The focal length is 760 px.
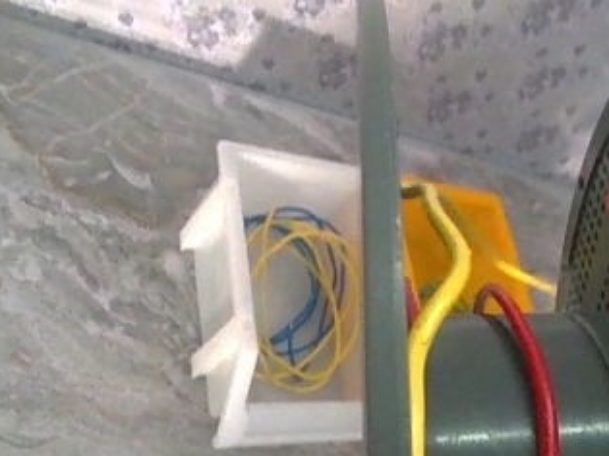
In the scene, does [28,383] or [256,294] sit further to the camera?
[256,294]

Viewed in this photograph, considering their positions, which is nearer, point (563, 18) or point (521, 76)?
point (563, 18)

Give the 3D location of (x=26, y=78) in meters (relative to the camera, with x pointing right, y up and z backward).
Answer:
(-0.185, 0.099, -0.532)

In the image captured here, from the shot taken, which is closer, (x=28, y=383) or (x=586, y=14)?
(x=28, y=383)

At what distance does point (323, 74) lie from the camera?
2.132ft

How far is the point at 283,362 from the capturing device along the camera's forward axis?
48.9 cm

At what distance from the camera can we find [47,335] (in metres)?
0.455

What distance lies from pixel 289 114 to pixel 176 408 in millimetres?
274

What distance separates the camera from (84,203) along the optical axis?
508 millimetres

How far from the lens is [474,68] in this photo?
0.656 m

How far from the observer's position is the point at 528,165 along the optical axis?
2.601ft

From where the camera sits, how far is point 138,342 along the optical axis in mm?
479

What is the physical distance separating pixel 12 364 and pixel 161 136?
0.659 feet

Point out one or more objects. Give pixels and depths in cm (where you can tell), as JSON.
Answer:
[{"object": "yellow coil", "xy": [310, 319], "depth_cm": 52.6}, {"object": "yellow cable", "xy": [428, 323]}]

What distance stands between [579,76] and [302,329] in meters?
0.359

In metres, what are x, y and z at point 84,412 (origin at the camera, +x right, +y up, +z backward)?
(-0.126, -0.107, -0.443)

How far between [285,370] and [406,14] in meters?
0.292

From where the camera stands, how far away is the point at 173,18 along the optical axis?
584mm
